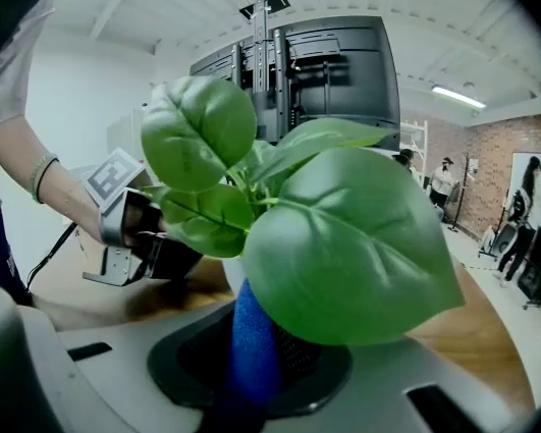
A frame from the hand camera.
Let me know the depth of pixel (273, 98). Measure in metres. 0.597 metres.
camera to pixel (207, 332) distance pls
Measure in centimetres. 6.1 centimetres.
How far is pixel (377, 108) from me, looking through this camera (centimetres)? 47.5 centimetres.
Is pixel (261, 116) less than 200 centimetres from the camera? Yes.
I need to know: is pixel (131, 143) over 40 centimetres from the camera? Yes.
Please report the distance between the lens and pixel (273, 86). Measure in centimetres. 56.2 centimetres.
